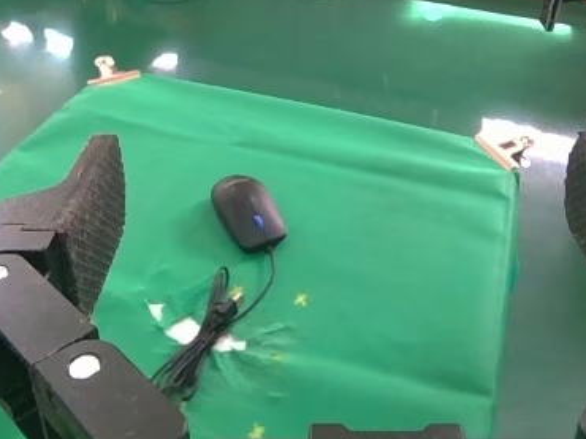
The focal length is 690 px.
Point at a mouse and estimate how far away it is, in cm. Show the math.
Pixel: (244, 200)
Edges: (232, 176), (265, 250)
Size in the image = √((265 − 232)² + (250 − 176)²) = 81 px
Real size ≈ 8.7 cm
Distance = focal length × real size ÷ size in the image = 690 × 8.7 ÷ 81 = 74.1 cm
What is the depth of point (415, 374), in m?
0.60
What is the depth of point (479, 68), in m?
2.75
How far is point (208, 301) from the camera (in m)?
0.65
